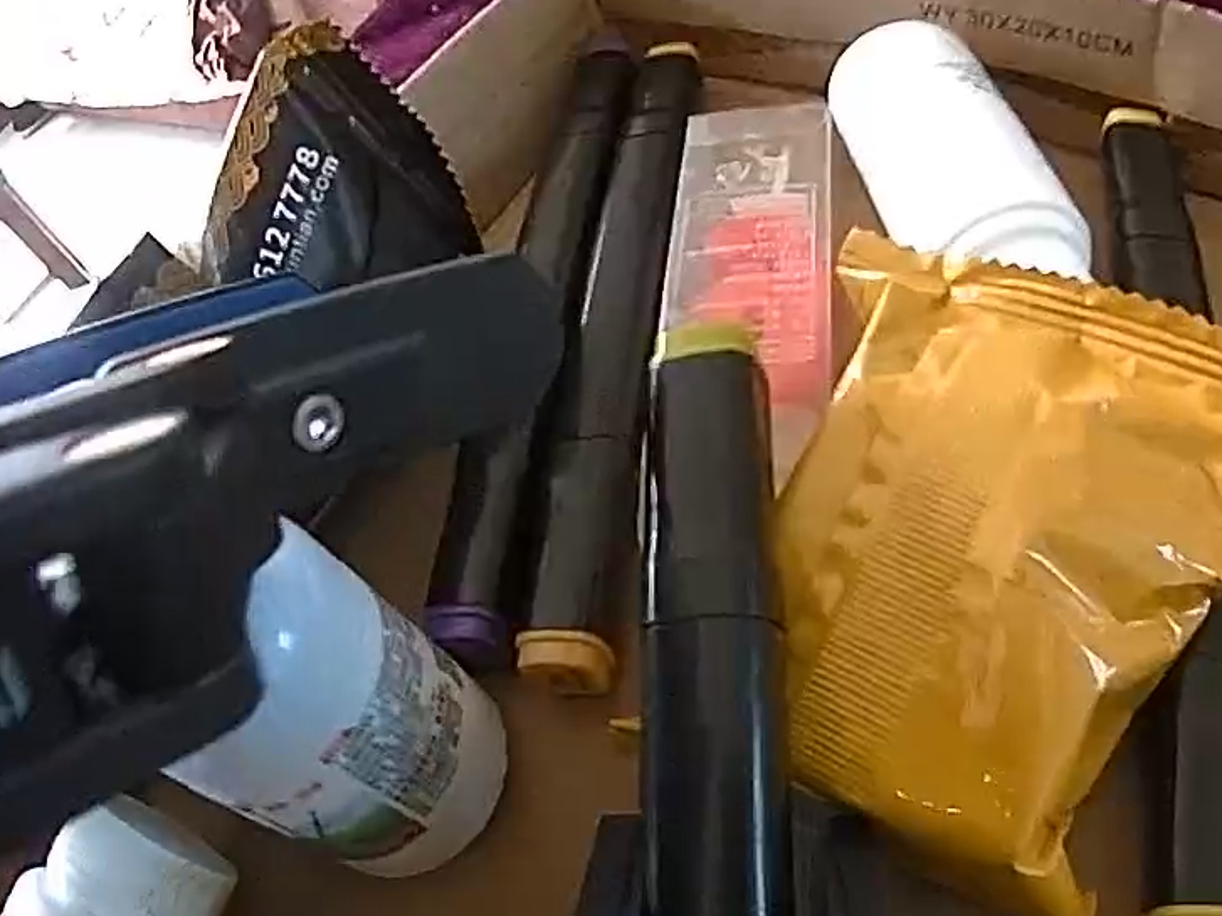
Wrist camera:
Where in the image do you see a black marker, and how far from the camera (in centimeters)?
(715,804), 10.5 centimeters

